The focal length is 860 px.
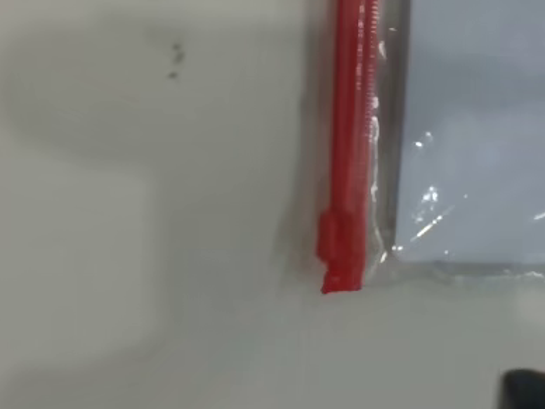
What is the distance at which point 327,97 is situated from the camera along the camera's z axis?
8.20 inches

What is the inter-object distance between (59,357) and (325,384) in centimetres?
6.5

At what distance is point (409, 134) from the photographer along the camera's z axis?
8.33 inches

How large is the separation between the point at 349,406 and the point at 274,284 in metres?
0.04

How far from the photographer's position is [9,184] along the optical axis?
20.2 centimetres

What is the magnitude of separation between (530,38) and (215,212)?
0.292 ft

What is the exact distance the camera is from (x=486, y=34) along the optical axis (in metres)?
0.21

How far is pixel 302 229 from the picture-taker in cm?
21.2

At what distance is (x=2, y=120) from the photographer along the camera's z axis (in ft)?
0.66

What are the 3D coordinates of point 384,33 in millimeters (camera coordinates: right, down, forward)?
(27, -41, 208)

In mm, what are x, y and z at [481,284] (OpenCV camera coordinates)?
(54, 21, 220)

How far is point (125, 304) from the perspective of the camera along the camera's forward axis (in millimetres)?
209

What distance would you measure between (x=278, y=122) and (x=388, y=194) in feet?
0.11

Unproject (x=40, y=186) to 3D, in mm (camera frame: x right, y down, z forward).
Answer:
(-53, -4, 203)

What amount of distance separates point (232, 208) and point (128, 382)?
0.162 feet

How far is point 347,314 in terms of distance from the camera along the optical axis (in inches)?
8.49

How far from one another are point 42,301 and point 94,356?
0.059ft

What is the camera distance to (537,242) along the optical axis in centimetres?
22.0
